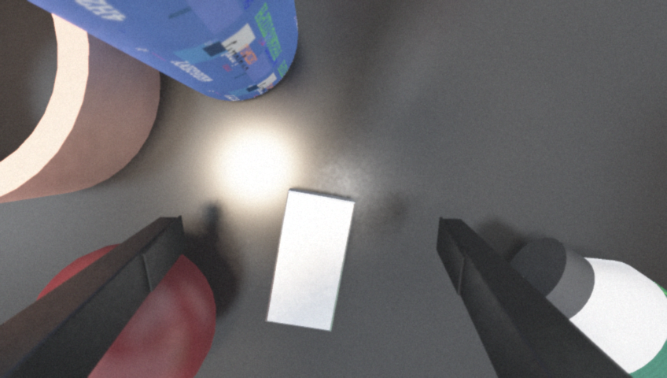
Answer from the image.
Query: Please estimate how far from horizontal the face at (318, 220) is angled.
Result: 0°
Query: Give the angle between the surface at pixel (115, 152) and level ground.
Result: 90°
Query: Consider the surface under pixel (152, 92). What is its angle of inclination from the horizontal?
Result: 90°
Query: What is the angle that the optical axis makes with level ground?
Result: 84°
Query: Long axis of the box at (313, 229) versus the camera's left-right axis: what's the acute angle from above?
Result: 80°
